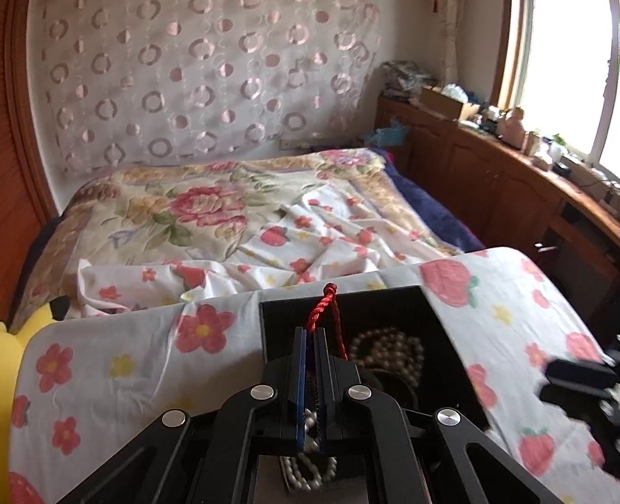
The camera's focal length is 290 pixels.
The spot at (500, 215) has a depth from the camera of 1200 millimetres.
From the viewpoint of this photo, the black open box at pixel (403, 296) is 212 millimetres away.
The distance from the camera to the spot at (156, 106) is 1436 millimetres.
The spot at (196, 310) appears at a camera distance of 249 millimetres.
